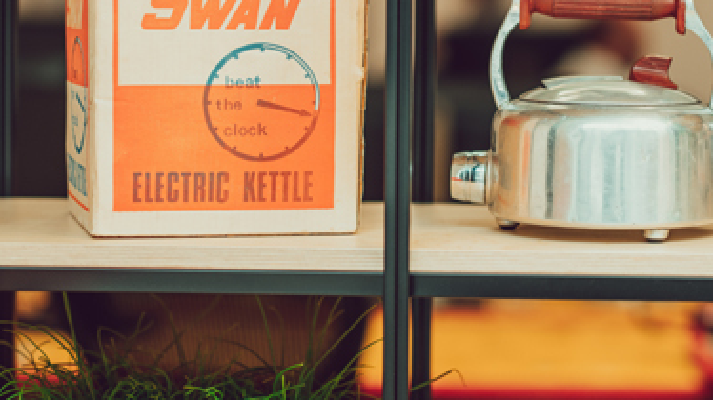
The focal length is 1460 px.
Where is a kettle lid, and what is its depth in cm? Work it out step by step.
Position in the image: (607, 92)
Opposite edges: (523, 94), (700, 101)
Span in the image = sqrt((700 - 523)^2 + (101 - 94)^2) = 177 px
Actual span ≈ 14.5 cm
Distance from the camera = focal length * actual span / span in the image = 1460 * 14.5 / 177 = 119.6 cm
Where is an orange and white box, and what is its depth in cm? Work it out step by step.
Position in the image: (214, 86)
Opposite edges: (69, 162), (366, 10)
Span in the image = sqrt((366 - 69)^2 + (162 - 10)^2) = 334 px
Actual span ≈ 26.6 cm
Distance from the camera = focal length * actual span / span in the image = 1460 * 26.6 / 334 = 116.3 cm
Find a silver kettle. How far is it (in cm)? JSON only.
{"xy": [614, 132], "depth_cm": 115.6}
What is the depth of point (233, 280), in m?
1.143
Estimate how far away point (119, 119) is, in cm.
115.3
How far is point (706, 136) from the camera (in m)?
1.181
